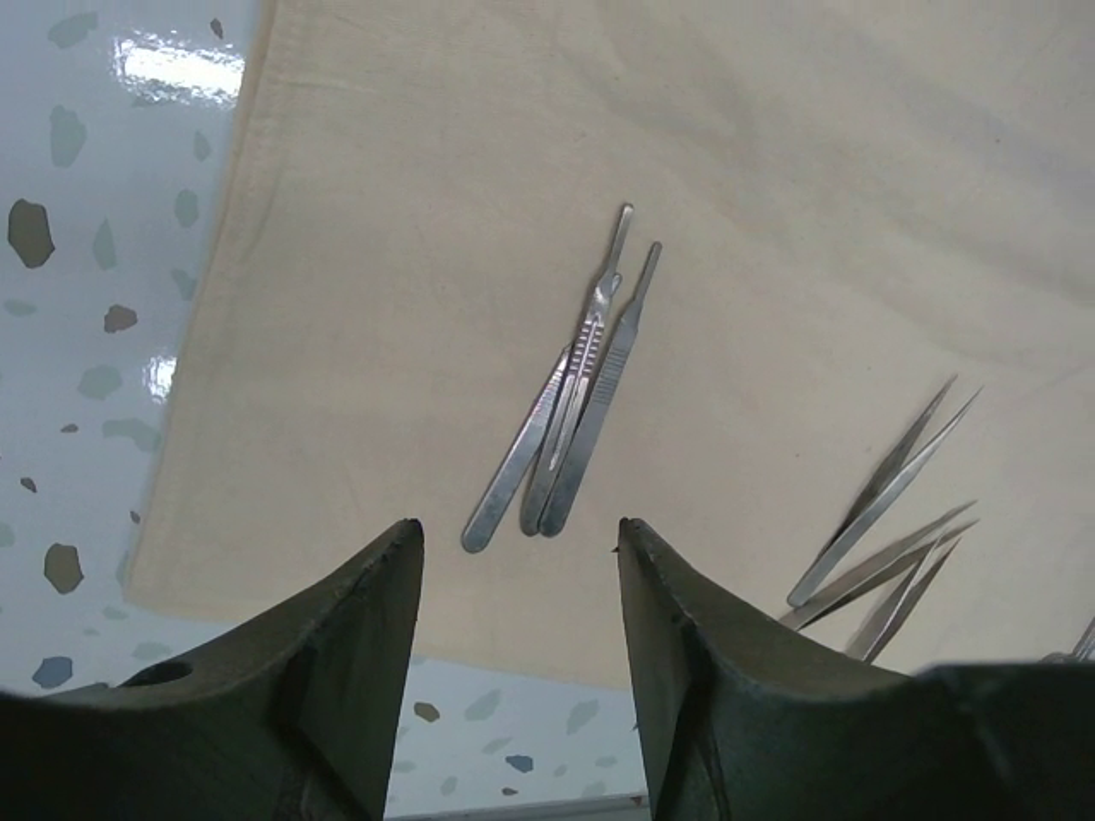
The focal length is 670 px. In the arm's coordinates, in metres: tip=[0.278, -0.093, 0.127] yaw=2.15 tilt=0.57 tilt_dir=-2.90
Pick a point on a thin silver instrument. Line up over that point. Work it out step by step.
Thin silver instrument: pixel (572, 471)
Spot straight below the gripper: (470, 390)
Offset right in the image: about 0.040 m
Offset up in the image: about -0.037 m
Image right, in the arm's axes = (cos(yaw), sin(yaw)) = (cos(2.15), sin(2.15)) = (-0.547, 0.837)
Image up, in the arm's axes = (-sin(yaw), cos(yaw)) = (-0.837, -0.547)
Move = offset right * image right + offset up * image up = 0.040 * (-0.547, 0.837) + (-0.037) * (-0.837, -0.547) = (0.009, 0.054) m
New position = tip + move = (0.278, -0.093) + (0.009, 0.054) = (0.287, -0.039) m
Distance to move = sqrt(0.009^2 + 0.054^2) = 0.055 m
Lined up before moving (within 0.02 m)? 0.055 >= 0.02, so no
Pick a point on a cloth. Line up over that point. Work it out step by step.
Cloth: pixel (861, 180)
Spot straight below the gripper: (470, 390)
Offset right in the image: about 0.154 m
Offset up in the image: about 0.078 m
Image right, in the arm's axes = (cos(yaw), sin(yaw)) = (cos(2.15), sin(2.15)) = (-0.547, 0.837)
Image up, in the arm's axes = (-sin(yaw), cos(yaw)) = (-0.837, -0.547)
Move = offset right * image right + offset up * image up = 0.154 * (-0.547, 0.837) + 0.078 * (-0.837, -0.547) = (-0.150, 0.086) m
New position = tip + move = (0.278, -0.093) + (-0.150, 0.086) = (0.128, -0.007) m
Distance to move = sqrt((-0.150)^2 + 0.086^2) = 0.173 m
Lined up before moving (within 0.02 m)? 0.173 >= 0.02, so no
